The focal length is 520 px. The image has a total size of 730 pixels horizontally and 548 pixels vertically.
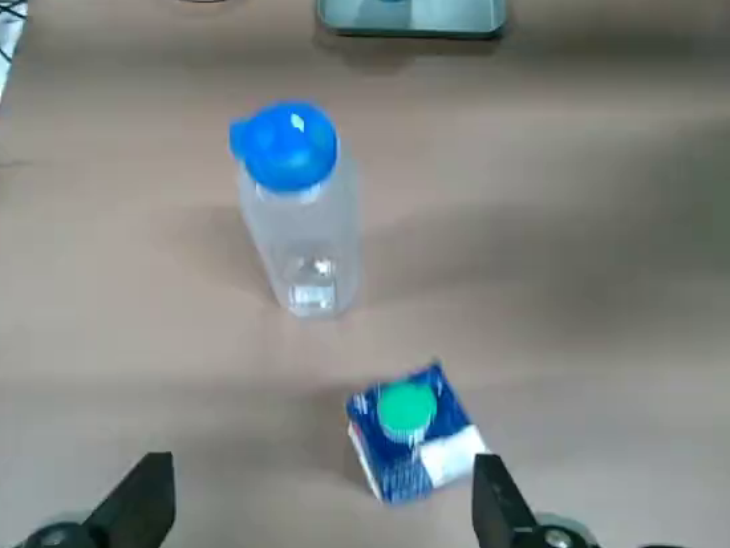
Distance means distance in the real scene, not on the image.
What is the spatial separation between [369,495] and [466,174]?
372mm

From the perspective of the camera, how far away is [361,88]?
26.17 inches

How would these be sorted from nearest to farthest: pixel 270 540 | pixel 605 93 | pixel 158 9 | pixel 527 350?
pixel 270 540
pixel 527 350
pixel 605 93
pixel 158 9

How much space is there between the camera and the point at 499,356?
0.527 m

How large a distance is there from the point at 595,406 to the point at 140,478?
48.7 cm

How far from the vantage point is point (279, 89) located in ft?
2.173

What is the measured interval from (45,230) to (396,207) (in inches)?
15.76

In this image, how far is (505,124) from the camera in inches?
25.41

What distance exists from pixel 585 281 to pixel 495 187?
0.147 meters

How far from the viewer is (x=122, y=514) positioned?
0.107m

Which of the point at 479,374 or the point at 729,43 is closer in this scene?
the point at 479,374

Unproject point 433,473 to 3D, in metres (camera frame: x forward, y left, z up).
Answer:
(0.305, -0.041, -0.119)

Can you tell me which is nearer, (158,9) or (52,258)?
(52,258)

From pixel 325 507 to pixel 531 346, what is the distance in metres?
0.259

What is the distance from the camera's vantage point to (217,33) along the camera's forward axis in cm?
69.9

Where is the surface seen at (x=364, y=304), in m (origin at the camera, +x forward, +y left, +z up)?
(0.547, 0.001, -0.033)

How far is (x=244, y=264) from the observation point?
564mm

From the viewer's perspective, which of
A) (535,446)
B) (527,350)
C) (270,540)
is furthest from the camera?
(527,350)

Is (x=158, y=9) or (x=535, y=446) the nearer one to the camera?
(x=535, y=446)

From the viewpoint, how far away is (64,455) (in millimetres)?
480

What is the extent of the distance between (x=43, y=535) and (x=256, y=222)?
0.302 metres

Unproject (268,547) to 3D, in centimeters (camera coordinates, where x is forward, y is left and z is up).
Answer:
(45.2, 8.7, -24.7)

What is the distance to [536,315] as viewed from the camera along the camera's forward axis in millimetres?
546
